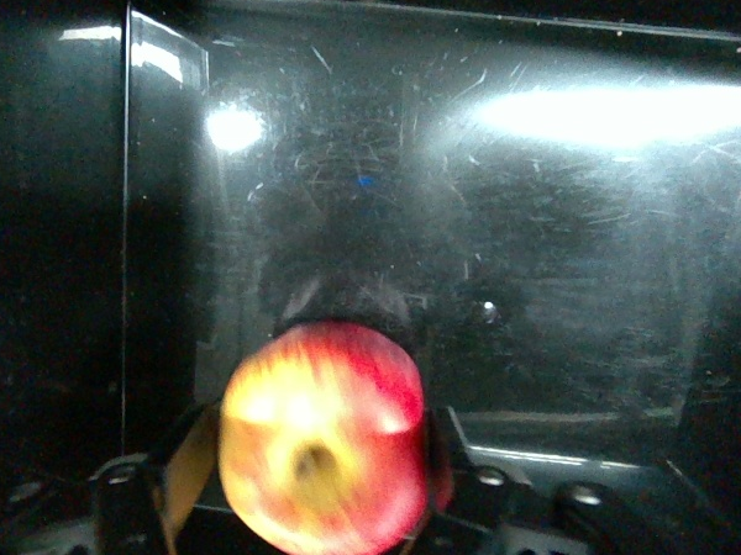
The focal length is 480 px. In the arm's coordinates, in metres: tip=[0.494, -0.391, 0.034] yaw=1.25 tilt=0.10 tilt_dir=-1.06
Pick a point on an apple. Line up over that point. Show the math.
Apple: at (322, 461)
Spot straight below the gripper: (319, 444)
Error right in the image ≈ 0.005 m
Error up in the image ≈ 0.012 m, ignoring height (the point only appears below the landing spot because of the viewpoint)
Image right, in the arm's axes = (cos(yaw), sin(yaw)) = (cos(1.25), sin(1.25)) = (0.315, 0.949)
Image up, in the arm's axes = (-sin(yaw), cos(yaw)) = (-0.949, 0.315)
Move = error right · image right + error up · image up = 0.005 · (0.315, 0.949) + 0.012 · (-0.949, 0.315) = (-0.010, 0.009) m
Target = tip + move = (0.494, -0.391) + (-0.010, 0.009) = (0.484, -0.382) m
Length of the move = √((-0.010)² + 0.009²) = 0.013 m
Lined up already (within 0.02 m)? 0.013 < 0.02, so yes
